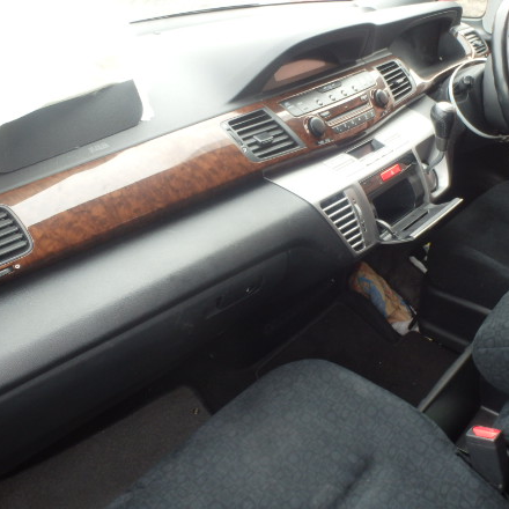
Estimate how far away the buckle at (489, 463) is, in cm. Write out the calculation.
Opposite edges: (488, 426), (497, 489)
Physical size ≈ 8.6 cm
Size in the image = √((497 - 488)² + (489 - 426)²) = 64 px
Focal length ≈ 600 px
Depth = focal length × physical size / size in the image = 600 × 8.6 / 64 = 80.6 cm
